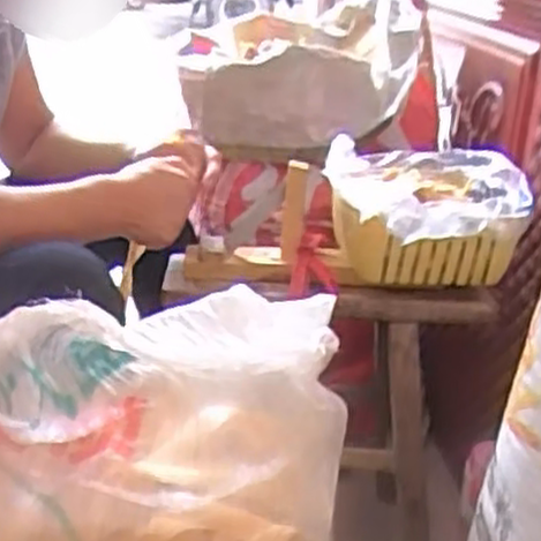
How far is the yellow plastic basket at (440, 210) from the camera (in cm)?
95.2
